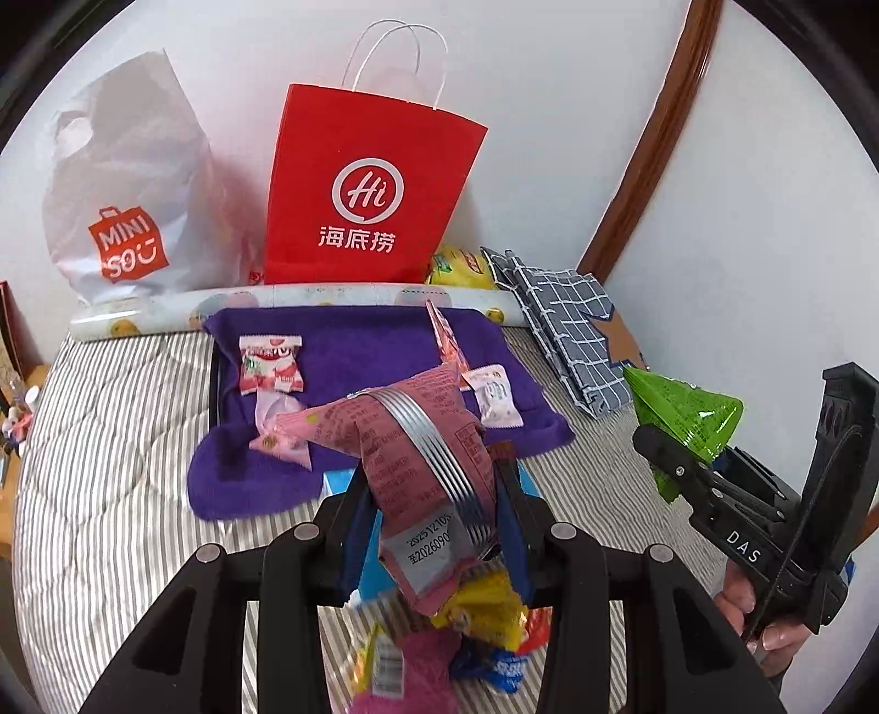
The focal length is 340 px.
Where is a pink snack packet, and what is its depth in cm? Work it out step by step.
Pixel: (489, 383)
Edge pixels: (482, 367), (502, 428)
Span in pixels = sqrt((502 - 482)**2 + (428 - 367)**2) = 64 px
Real span ~ 7.2 cm
Distance from the camera = focal length * real span / span in pixels = 340 * 7.2 / 64 = 38.2 cm
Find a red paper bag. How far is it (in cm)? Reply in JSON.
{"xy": [371, 172], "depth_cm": 32.0}
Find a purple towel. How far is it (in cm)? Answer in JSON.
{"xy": [352, 348], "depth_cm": 36.8}
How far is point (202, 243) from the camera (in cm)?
27.9
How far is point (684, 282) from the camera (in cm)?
52.7
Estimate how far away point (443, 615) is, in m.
0.161
